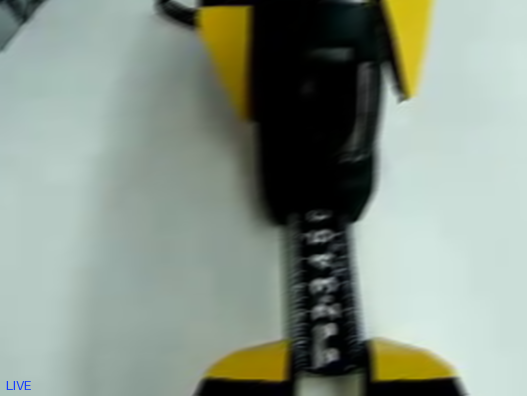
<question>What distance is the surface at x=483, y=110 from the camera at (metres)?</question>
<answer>0.181 m</answer>
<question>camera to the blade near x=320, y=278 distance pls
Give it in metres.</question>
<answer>0.130 m</answer>
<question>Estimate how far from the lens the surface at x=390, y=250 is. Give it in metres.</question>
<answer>0.146 m</answer>
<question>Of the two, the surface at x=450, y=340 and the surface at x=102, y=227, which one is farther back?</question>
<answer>the surface at x=102, y=227</answer>
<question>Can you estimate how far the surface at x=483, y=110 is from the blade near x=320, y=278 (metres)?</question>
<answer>0.141 m</answer>
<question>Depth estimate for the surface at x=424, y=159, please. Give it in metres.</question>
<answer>0.168 m</answer>
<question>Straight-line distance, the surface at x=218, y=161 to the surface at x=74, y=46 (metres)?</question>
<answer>0.205 m</answer>
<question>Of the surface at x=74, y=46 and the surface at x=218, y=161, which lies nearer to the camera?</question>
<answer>the surface at x=218, y=161</answer>
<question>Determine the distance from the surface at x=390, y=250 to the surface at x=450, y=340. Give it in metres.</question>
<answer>0.045 m</answer>
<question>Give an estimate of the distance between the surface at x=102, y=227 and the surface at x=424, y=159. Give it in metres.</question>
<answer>0.161 m</answer>
